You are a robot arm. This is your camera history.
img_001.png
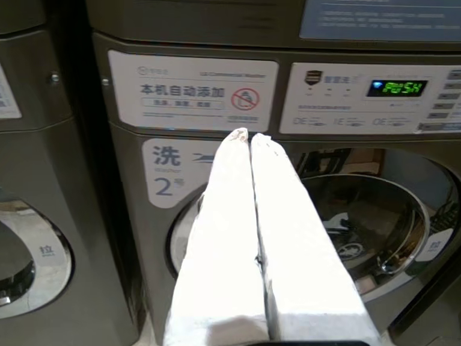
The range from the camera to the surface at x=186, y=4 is 386 mm.
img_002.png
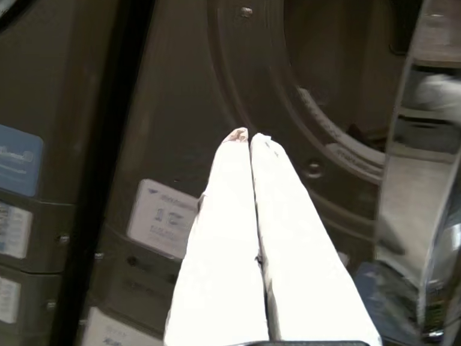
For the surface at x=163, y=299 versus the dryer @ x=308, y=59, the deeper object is the surface at x=163, y=299.
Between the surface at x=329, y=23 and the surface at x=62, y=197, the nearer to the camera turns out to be the surface at x=329, y=23.
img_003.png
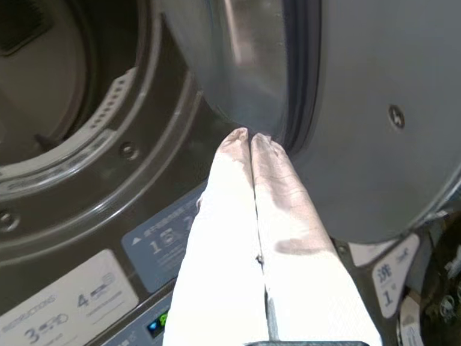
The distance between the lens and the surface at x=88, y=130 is 496 mm.
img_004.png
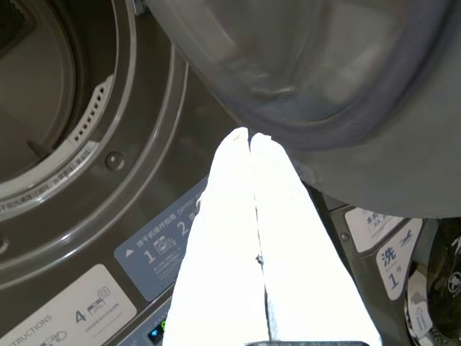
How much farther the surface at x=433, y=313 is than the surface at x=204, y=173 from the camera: 409 mm.
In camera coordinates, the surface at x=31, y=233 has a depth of 452 mm.
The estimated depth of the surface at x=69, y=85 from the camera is 1040 mm.
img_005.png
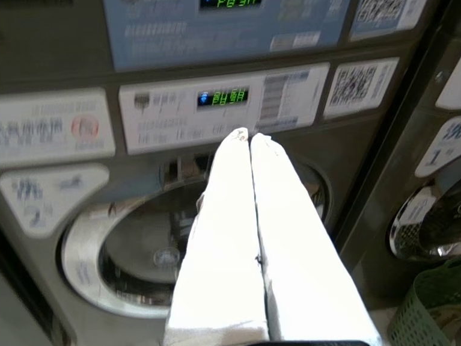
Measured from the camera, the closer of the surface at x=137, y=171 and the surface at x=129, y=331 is the surface at x=137, y=171.
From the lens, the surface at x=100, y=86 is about 452 mm away.
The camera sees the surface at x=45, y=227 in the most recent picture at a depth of 614 mm.
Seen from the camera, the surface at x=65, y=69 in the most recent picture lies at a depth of 424 mm.
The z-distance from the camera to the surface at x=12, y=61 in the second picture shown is 498 mm.
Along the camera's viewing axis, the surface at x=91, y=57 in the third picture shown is 1065 mm out.
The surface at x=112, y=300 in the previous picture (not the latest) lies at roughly 491 mm from the camera.
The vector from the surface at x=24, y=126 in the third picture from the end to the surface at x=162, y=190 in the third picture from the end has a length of 670 mm.
